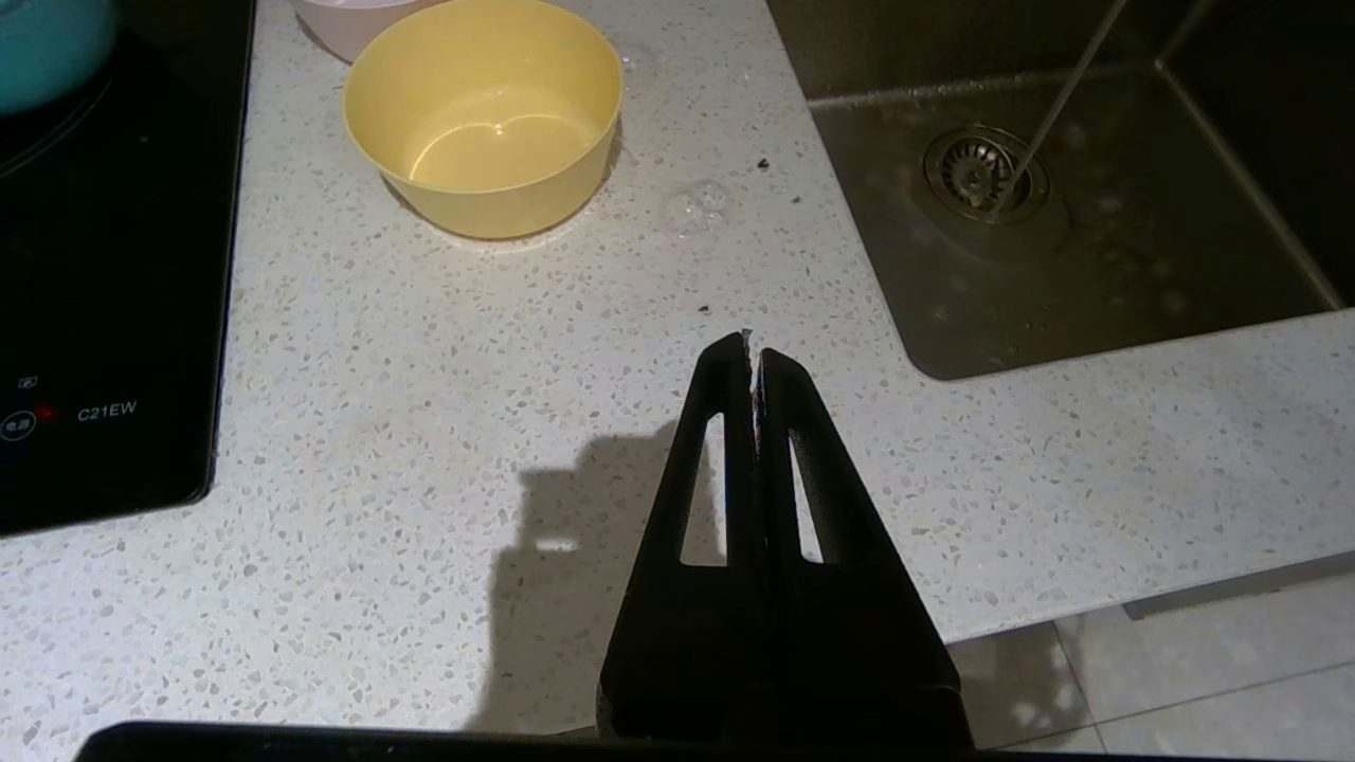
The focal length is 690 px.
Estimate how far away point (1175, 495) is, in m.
0.286
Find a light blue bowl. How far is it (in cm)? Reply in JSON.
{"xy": [58, 33], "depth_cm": 33.1}
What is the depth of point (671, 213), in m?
0.336
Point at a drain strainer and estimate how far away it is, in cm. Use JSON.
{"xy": [971, 157], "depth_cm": 65.5}
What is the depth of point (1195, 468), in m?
0.291
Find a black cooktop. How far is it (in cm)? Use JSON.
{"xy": [120, 160], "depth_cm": 33.4}
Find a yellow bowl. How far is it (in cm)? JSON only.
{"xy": [482, 91], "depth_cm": 36.5}
